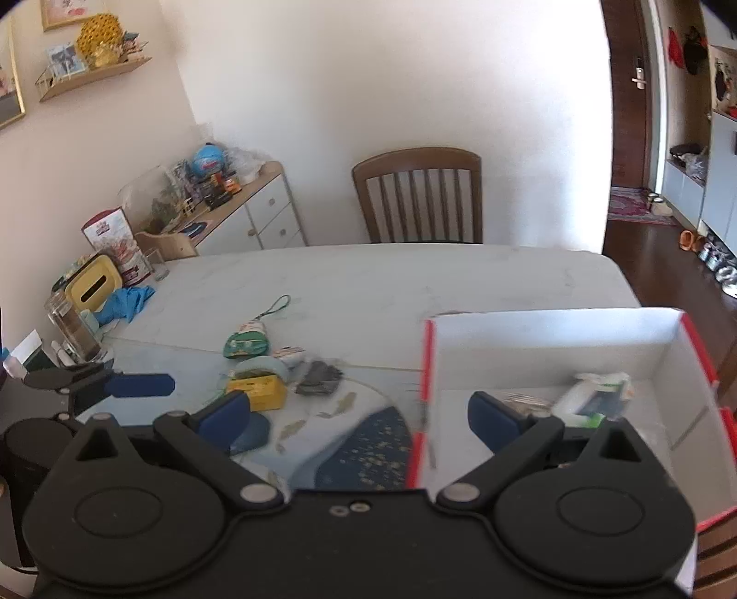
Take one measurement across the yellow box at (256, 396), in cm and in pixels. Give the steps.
Physical size ≈ 4.2 cm
Endpoints: (254, 377), (259, 411)
Apparent size = √((259 − 254)² + (411 − 377)²) = 34 px
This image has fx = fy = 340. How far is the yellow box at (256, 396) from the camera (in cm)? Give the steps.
Depth = focal length × physical size ÷ apparent size = 340 × 4.2 ÷ 34 = 42.0 cm
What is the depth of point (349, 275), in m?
0.602
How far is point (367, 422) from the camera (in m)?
0.370
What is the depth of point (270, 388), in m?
0.397
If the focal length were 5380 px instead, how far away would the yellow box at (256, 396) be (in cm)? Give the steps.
Depth = focal length × physical size ÷ apparent size = 5380 × 4.2 ÷ 34 = 664.6 cm
